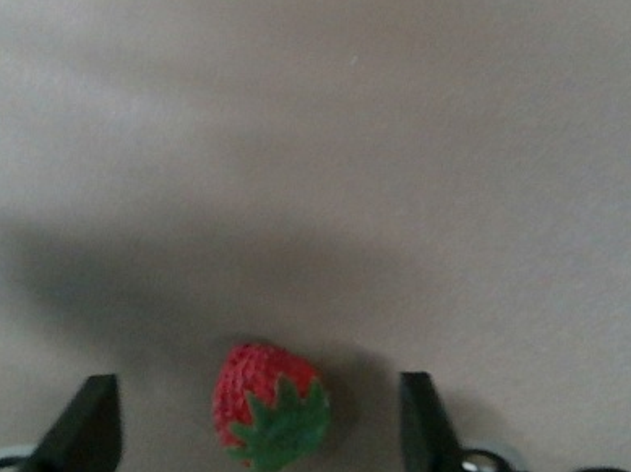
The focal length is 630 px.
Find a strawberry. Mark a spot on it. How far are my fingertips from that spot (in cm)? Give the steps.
Where the fingertips would meet: pixel (259, 394), depth: about 16.4 cm
Strawberry: pixel (270, 394), depth: about 16.7 cm
Ahead = object depth - fingertip depth = 16.7 - 16.4 = 0.3 cm
Right of the fingertips: about 0.3 cm
Down from the fingertips: about 0.1 cm
Distance = sqrt(ahead^2 + right^2 + down^2) = sqrt(0.3^2 + 0.3^2 + 0.1^2) = 0.4 cm
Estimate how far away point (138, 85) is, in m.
0.22
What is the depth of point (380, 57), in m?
0.20
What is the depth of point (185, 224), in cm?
20.2
